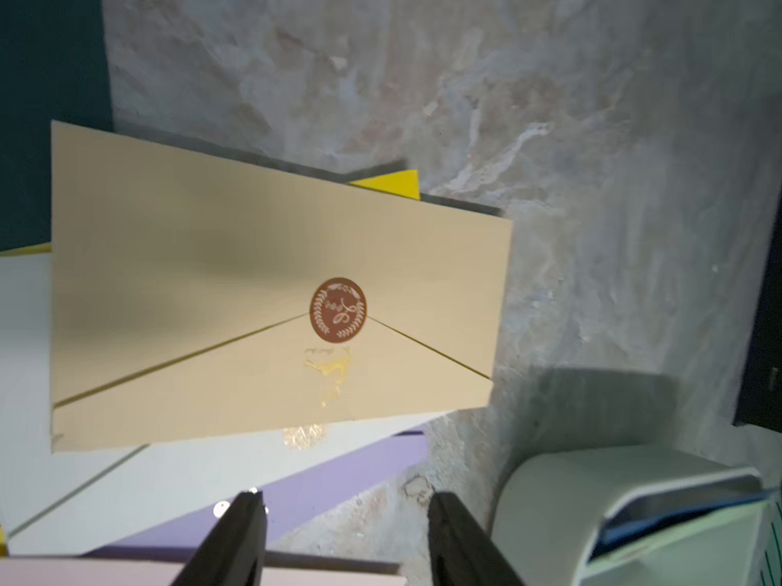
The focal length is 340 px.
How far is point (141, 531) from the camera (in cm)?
15.0
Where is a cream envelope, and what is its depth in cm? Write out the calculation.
Location: (262, 298)
Edges: (52, 286), (503, 288)
Apparent size = sqrt((503 - 52)^2 + (288 - 286)^2) = 451 px
Real size ≈ 22.4 cm
Distance from the camera = focal length * real size / apparent size = 340 * 22.4 / 451 = 16.9 cm
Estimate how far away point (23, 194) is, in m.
0.12
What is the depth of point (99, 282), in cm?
13.2
